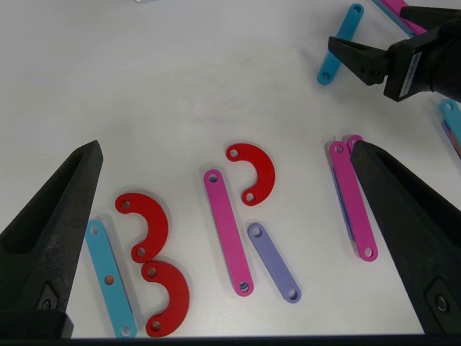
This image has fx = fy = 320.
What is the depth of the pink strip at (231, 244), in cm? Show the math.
Actual size ≈ 13.2 cm
Edge pixels: (210, 169), (246, 295)
Apparent size = √((246 − 210)² + (295 − 169)²) = 131 px
Depth = focal length × actual size ÷ apparent size = 320 × 13.2 ÷ 131 = 32.2 cm
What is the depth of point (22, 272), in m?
0.072
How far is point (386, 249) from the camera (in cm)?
34.4
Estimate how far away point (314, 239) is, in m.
0.340
